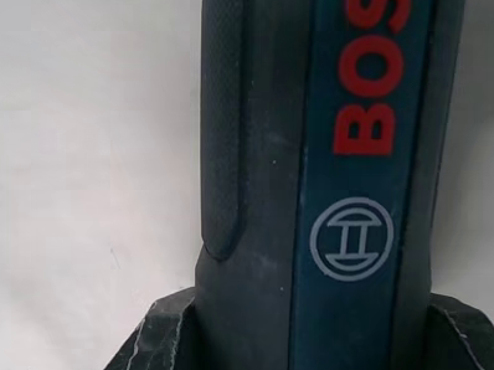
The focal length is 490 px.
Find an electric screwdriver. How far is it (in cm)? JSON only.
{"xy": [332, 45], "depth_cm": 5.7}
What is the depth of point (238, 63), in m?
0.062
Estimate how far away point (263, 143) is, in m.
0.062
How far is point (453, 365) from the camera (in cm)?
7.3
